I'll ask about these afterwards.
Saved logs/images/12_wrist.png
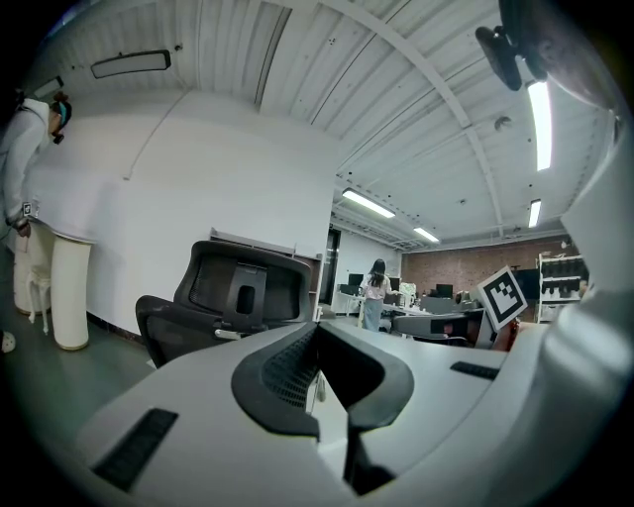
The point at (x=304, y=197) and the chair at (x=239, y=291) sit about 133 centimetres from each other.
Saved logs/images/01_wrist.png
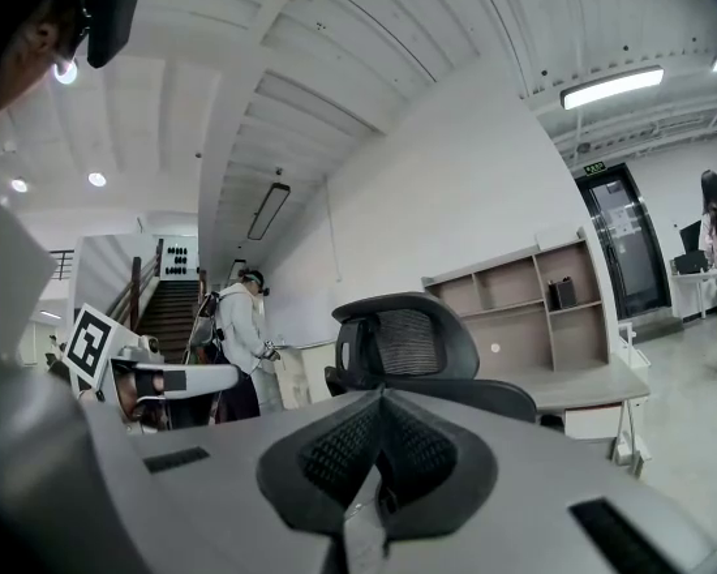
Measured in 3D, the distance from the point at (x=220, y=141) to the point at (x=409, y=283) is 191 centimetres.
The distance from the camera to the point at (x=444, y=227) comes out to 121 centimetres.
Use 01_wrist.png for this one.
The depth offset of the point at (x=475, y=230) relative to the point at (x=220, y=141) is -21 centimetres.
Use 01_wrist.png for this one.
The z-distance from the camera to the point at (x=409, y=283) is 141 centimetres.
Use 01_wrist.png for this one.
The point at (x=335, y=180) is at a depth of 215 centimetres.
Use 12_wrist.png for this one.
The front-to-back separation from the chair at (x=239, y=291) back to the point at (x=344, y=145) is 158 centimetres.
